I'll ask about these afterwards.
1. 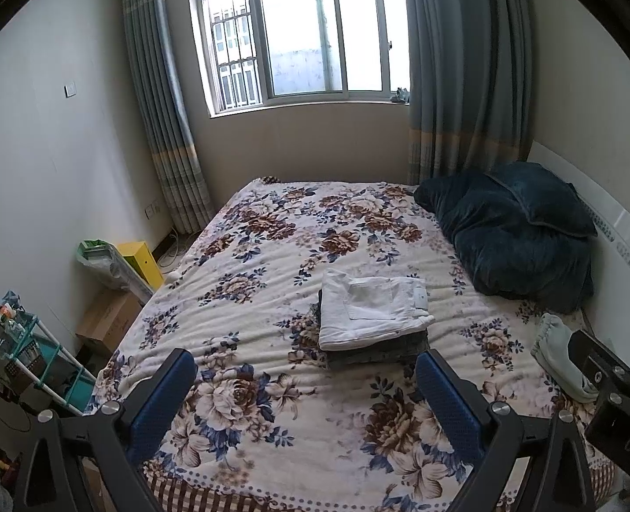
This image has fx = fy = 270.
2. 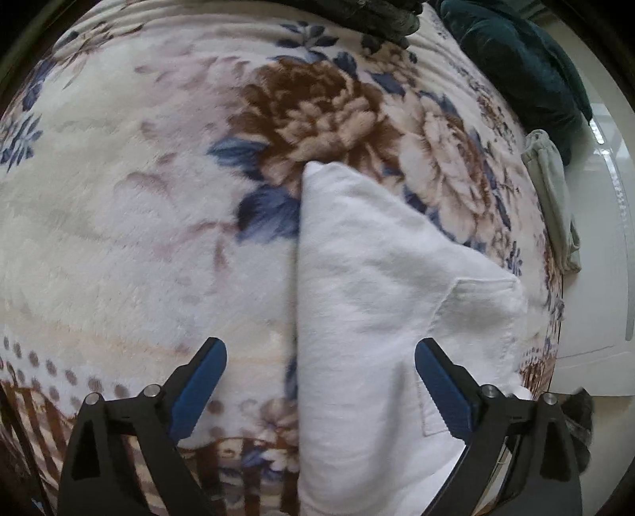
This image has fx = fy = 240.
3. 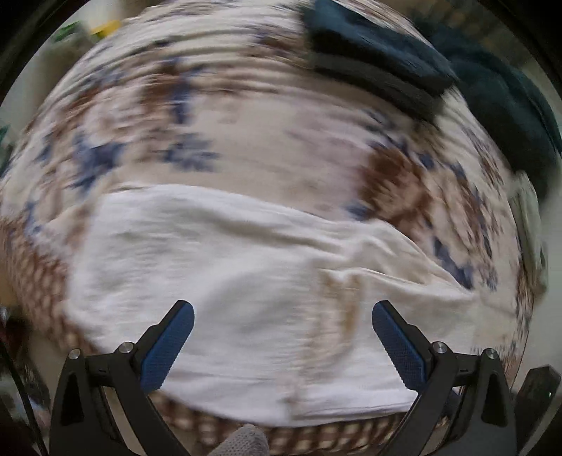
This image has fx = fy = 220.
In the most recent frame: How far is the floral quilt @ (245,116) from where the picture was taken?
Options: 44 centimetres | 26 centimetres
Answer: 26 centimetres
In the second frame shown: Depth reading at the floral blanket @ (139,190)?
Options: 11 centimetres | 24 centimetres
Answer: 11 centimetres
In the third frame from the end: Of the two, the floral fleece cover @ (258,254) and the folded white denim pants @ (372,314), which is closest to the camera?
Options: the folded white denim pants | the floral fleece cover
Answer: the folded white denim pants
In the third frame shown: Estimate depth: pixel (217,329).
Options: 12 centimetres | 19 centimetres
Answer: 19 centimetres
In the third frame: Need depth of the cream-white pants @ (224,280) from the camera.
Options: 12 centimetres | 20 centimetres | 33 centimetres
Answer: 20 centimetres
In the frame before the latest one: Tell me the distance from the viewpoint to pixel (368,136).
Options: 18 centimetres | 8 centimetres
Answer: 18 centimetres
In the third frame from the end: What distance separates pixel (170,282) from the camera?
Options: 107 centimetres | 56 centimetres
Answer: 107 centimetres
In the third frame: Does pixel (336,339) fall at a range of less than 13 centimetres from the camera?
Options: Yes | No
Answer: No
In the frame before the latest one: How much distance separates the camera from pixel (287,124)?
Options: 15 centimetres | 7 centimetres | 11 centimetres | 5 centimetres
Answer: 15 centimetres
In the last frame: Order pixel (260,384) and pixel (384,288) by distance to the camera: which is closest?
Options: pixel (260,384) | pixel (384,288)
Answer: pixel (260,384)
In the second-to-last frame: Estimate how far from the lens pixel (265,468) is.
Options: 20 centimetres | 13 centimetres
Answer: 13 centimetres
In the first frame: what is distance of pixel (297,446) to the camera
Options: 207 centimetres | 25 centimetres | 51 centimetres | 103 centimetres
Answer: 51 centimetres
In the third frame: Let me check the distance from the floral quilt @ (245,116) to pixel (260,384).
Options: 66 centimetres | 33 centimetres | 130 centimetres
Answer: 33 centimetres
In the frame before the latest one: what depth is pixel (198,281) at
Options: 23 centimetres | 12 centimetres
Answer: 12 centimetres
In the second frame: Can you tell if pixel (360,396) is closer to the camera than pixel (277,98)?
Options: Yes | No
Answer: Yes
